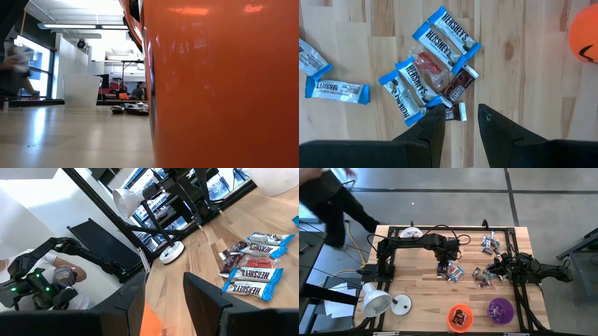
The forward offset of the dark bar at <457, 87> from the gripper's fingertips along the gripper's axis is 14.6 centimeters.
